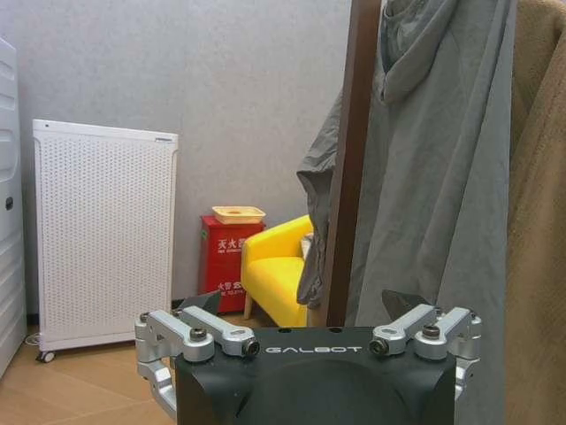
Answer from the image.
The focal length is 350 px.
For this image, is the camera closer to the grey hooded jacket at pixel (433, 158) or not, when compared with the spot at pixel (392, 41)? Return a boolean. True
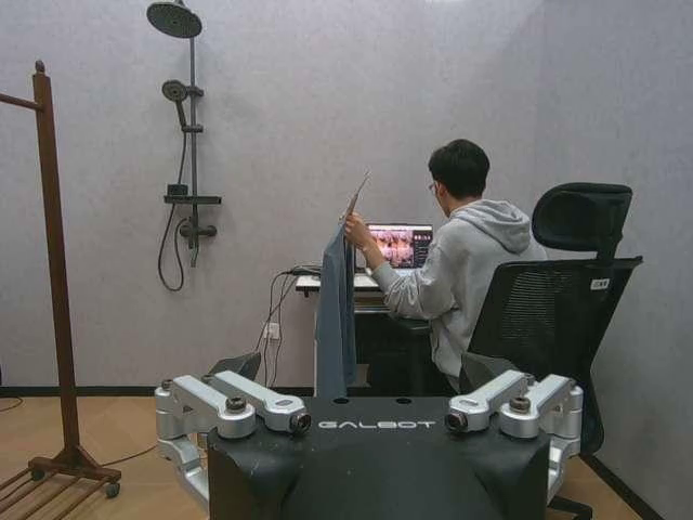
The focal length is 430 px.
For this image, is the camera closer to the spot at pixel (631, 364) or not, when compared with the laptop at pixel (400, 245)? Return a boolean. True
